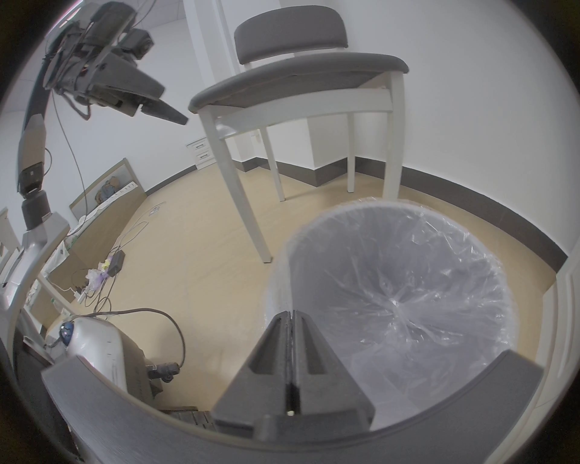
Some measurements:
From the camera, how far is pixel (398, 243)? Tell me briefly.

Maybe 176 millimetres.

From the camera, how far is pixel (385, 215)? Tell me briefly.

Maybe 169 millimetres.

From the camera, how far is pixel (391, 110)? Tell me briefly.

Maybe 190 millimetres.

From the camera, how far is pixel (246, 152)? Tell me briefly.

Maybe 1241 millimetres.

